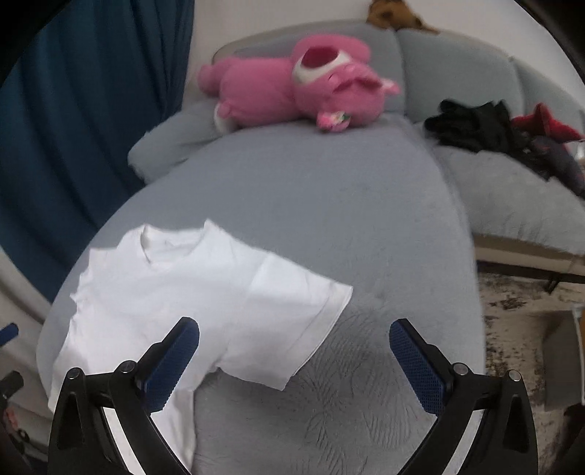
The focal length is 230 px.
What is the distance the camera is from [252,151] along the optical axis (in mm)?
461

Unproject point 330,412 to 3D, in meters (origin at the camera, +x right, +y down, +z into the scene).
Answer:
(0.027, 0.114, 0.129)

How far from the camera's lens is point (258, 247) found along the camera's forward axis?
0.250 m

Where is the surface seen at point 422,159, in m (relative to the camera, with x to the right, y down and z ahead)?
(0.239, -0.171, 0.341)

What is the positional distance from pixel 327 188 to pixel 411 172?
148 millimetres

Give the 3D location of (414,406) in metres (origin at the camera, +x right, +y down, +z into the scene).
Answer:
(0.089, 0.112, 0.117)

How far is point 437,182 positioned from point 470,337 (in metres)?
0.247

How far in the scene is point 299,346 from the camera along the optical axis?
0.169 meters

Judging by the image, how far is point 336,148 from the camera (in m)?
0.404

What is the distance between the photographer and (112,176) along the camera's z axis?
491mm

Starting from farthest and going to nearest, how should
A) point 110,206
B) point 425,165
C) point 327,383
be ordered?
point 110,206 > point 425,165 > point 327,383

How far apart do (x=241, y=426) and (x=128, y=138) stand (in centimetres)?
78.2

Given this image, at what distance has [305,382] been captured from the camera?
148 mm

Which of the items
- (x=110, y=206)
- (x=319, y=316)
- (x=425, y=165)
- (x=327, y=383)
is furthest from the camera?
(x=110, y=206)

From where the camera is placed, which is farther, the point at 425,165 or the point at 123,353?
the point at 425,165

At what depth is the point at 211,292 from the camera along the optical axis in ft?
0.692

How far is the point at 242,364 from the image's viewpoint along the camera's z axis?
164 millimetres

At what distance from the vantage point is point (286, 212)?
0.941ft

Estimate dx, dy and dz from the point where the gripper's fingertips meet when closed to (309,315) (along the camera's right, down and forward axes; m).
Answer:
(0.013, 0.017, 0.056)

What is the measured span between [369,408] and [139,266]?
299 mm

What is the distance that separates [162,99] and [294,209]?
71.2 cm

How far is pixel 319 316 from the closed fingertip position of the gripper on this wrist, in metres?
0.061

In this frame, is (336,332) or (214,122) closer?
(336,332)

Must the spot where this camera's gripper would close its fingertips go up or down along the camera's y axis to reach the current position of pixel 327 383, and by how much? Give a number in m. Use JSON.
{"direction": "down", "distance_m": 0.060}

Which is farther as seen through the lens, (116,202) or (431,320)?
(116,202)

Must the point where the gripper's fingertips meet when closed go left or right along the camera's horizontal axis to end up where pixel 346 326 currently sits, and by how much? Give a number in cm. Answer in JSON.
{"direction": "right", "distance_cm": 4.2}

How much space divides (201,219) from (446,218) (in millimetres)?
339
